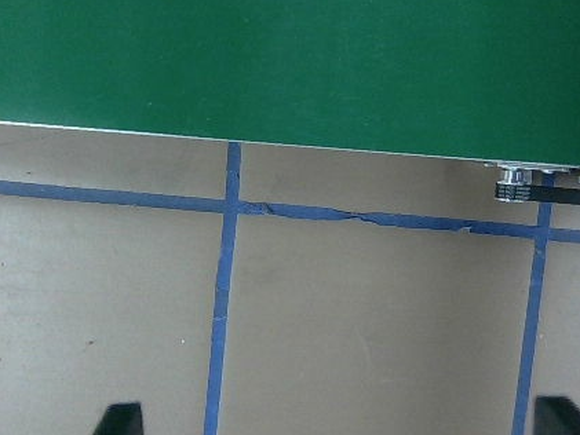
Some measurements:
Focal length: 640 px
Q: Relative to the camera, is the point at (201, 161) farther off than the point at (339, 142)?
A: Yes.
Q: Say the depth of the point at (374, 114). Roughly is fine.
A: 398 millimetres.
Q: Quick one: depth of the point at (15, 342)? Roughly is fine.
A: 477 millimetres.
Q: At what distance from the camera does the point at (475, 238) appear? Roughly is fine.
A: 488 millimetres.
Q: what is distance between the point at (339, 142) and the point at (15, 342)
Roughly is fine.
A: 284 millimetres.
Q: What's the 3D distance the point at (201, 161) to the point at (404, 65)? Roughly is fine.
A: 163 millimetres.
